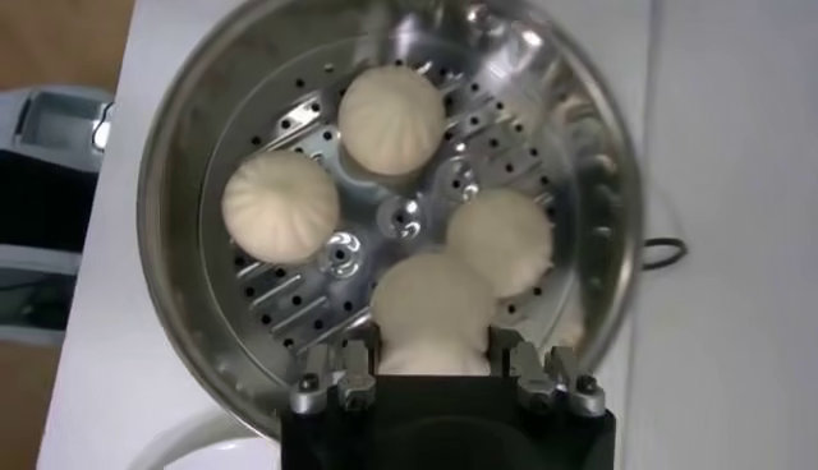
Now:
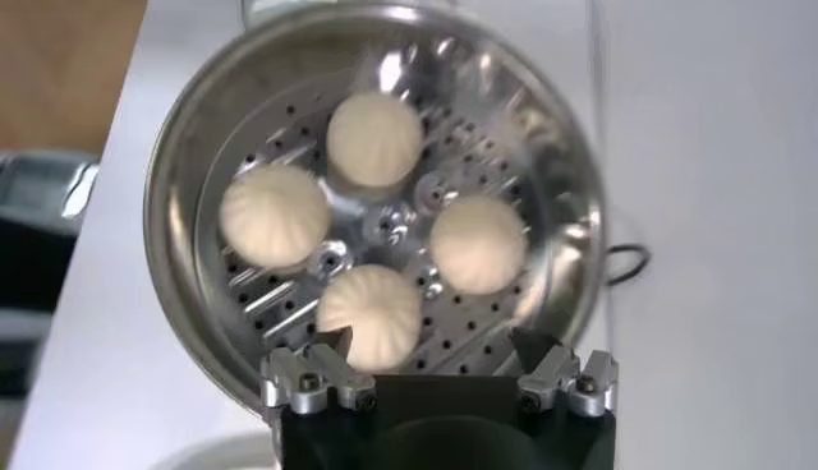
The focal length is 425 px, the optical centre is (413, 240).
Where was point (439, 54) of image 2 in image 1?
[467, 20]
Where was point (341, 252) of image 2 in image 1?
[352, 247]
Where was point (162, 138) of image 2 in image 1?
[154, 132]
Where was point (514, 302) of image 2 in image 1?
[534, 304]
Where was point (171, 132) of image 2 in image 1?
[164, 123]
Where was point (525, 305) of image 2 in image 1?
[546, 307]
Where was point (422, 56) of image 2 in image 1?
[448, 22]
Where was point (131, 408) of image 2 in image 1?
[150, 372]
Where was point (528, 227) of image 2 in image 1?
[554, 224]
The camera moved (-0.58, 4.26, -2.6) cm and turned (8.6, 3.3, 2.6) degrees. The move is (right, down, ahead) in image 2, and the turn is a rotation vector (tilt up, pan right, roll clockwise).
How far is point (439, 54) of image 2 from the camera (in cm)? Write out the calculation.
Match in image 1: (467, 20)
Lens distortion: small
Without the rotation = (467, 20) rotated by (-8.6, -3.3, -2.6) degrees = (432, 95)
Shift in y = 95 − 54 = 41 px
Pixels from centre = 95 − 240 = -145 px
Depth = (focal length × move down − pixels from centre × move ahead) ÷ shift = (425 × 4.26 − (-145) × (-2.6)) ÷ 41 = (1810.5 − 377) ÷ 41 = 1433.5 ÷ 41 = 35.0 cm
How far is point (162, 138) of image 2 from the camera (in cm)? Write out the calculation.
Match in image 1: (154, 132)
Lens distortion: small
Without the rotation = (154, 132) rotated by (-8.6, -3.3, -2.6) degrees = (123, 208)
Shift in y = 208 − 138 = 70 px
Pixels from centre = 208 − 240 = -32 px
Depth = (focal length × move down − pixels from centre × move ahead) ÷ shift = (425 × 4.26 − (-32) × (-2.6)) ÷ 70 = (1810.5 − 83.2) ÷ 70 = 1727.3 ÷ 70 = 24.7 cm
